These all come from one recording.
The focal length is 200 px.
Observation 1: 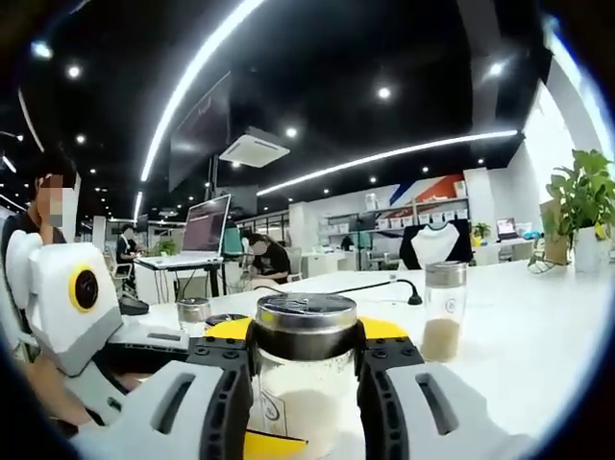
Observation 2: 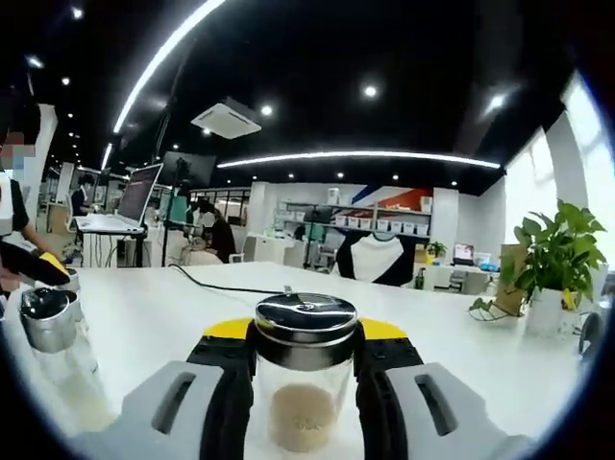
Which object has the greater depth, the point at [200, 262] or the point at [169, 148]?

the point at [169, 148]

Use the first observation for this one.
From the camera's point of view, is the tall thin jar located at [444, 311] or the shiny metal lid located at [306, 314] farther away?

the tall thin jar

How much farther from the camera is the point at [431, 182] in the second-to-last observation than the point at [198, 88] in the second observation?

2.09 m

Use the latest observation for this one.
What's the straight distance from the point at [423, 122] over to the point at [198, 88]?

3.66 m

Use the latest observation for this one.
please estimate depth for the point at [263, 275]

0.79 m

